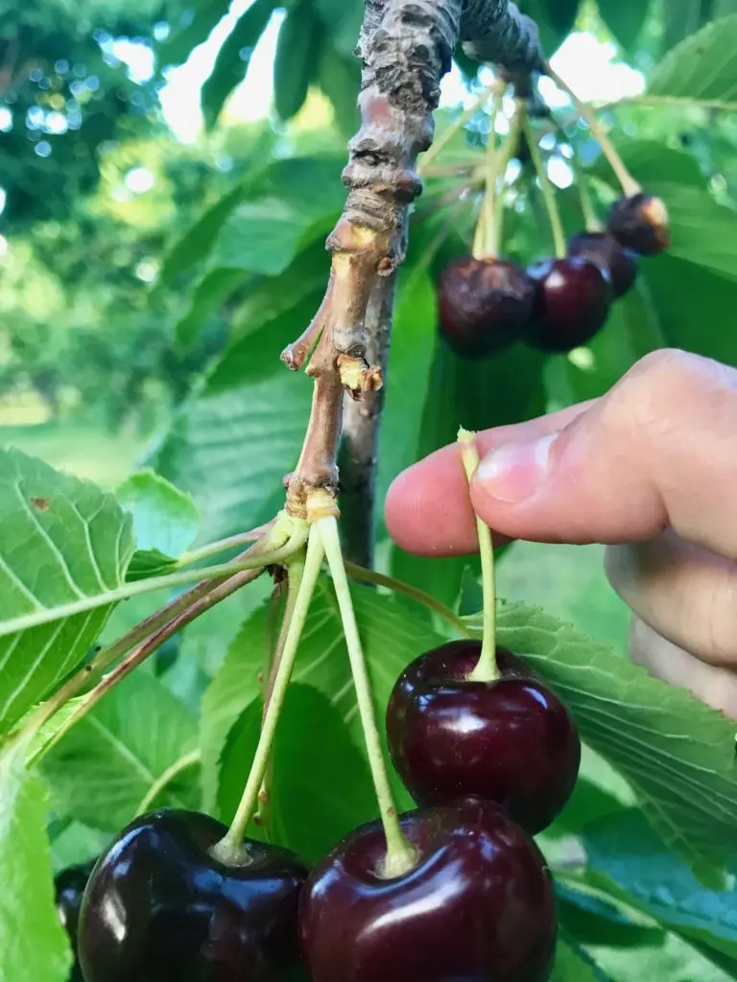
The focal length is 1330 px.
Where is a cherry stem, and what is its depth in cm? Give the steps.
Location: (368, 710)
Endpoints: (326, 516), (400, 875)
Size in pixels = sqrt((400 - 326)^2 + (875 - 516)^2) = 367 px
Actual size: about 4.2 cm
Distance = focal length * actual size / size in pixels = 1330 * 4.2 / 367 = 15.2 cm
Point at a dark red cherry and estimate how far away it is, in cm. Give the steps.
Location: (483, 736)
Endpoints: (394, 687), (573, 786)
Size in pixels = sqrt((573 - 394)^2 + (786 - 687)^2) = 205 px
Actual size: about 2.5 cm
Distance = focal length * actual size / size in pixels = 1330 * 2.5 / 205 = 16.2 cm
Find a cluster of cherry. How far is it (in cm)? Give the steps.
Location: (550, 286)
Endpoints: (442, 335), (668, 233)
Size in pixels = sqrt((668 - 442)^2 + (335 - 233)^2) = 248 px
Actual size: about 4.7 cm
Distance = focal length * actual size / size in pixels = 1330 * 4.7 / 248 = 25.2 cm
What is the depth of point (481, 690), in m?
0.165
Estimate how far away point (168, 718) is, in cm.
24.2
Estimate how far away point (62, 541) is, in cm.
16.5
